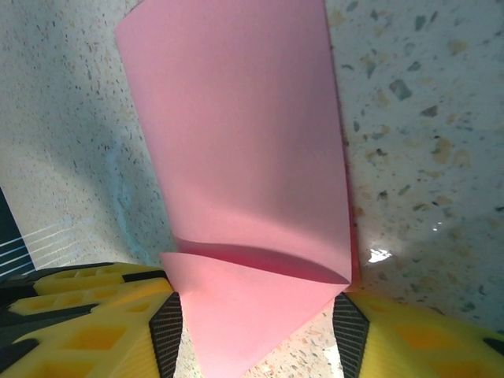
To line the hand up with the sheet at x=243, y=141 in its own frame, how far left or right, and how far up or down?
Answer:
0.5 cm left and 4.2 cm up.
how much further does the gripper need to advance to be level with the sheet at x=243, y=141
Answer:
3.1 cm.
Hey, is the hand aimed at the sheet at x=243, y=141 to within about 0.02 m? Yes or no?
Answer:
No.
